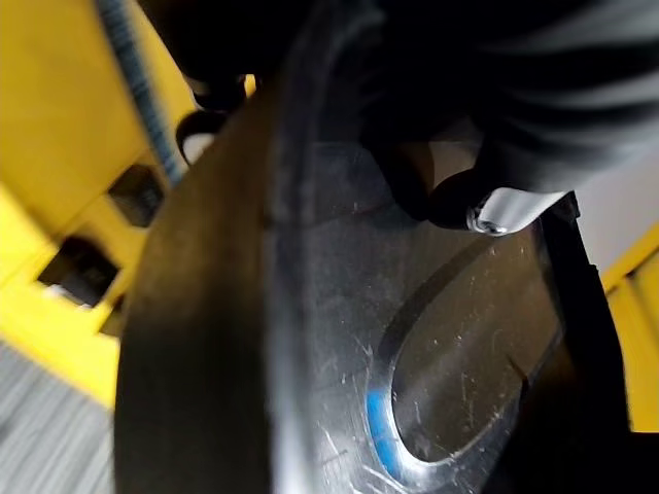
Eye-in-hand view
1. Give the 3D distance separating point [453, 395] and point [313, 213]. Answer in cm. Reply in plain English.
It comes to 9.6 cm.
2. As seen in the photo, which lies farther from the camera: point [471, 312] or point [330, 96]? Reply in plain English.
That's point [471, 312].
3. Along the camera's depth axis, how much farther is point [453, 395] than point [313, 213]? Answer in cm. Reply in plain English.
Close to 4.8 cm.
